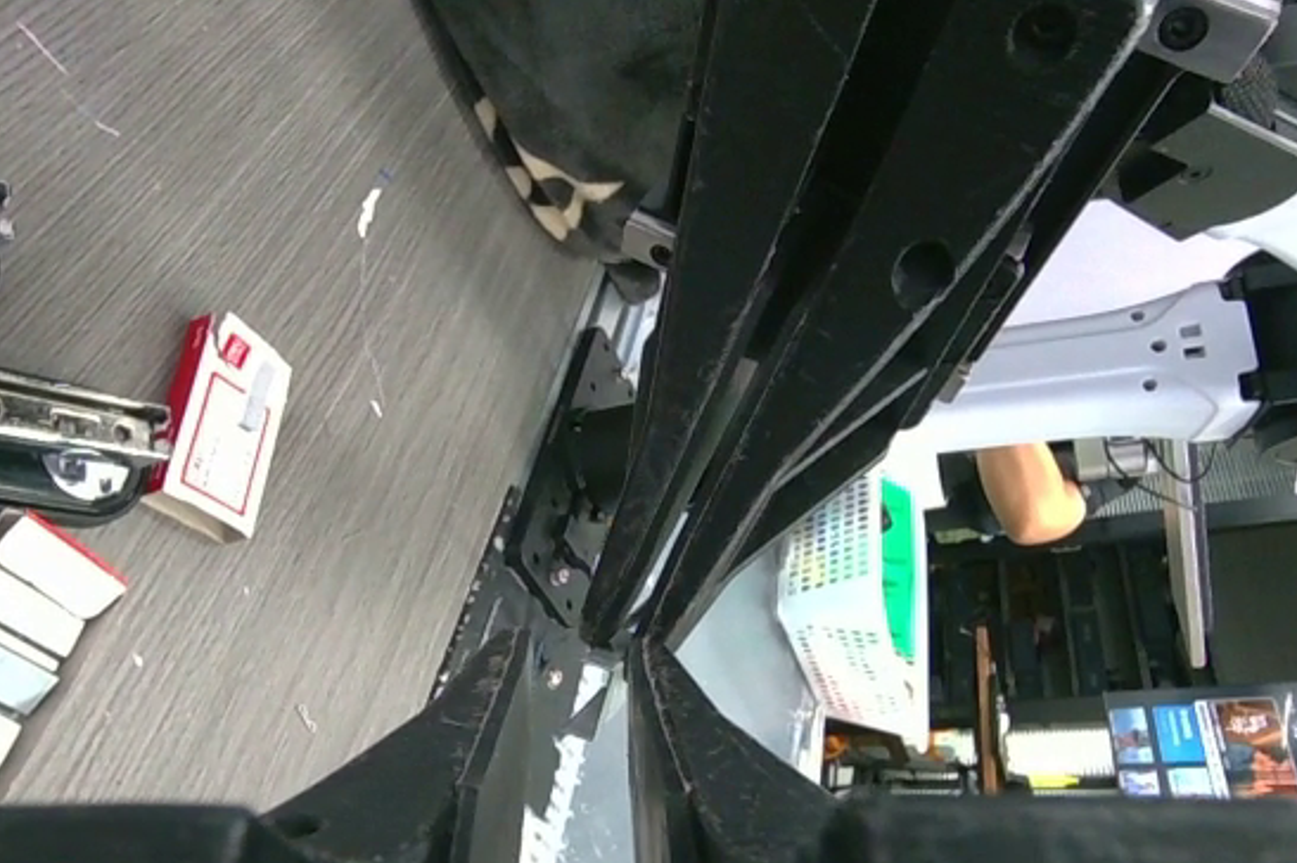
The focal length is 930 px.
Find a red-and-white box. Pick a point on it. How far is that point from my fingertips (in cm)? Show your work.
Where the fingertips would meet: pixel (575, 647), depth ≈ 14.9 cm
Red-and-white box: pixel (226, 397), depth ≈ 31.0 cm
Forward = object depth - fingertip depth = 31.0 - 14.9 = 16.1 cm
Right of the fingertips ≈ -11.9 cm
Down from the fingertips ≈ -6.5 cm
Straight-line distance = sqrt(forward^2 + right^2 + down^2) = sqrt(16.1^2 + (-11.9)^2 + (-6.5)^2) = 21.0 cm
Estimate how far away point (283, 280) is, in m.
0.363
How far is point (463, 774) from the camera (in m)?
0.087
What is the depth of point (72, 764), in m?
0.262
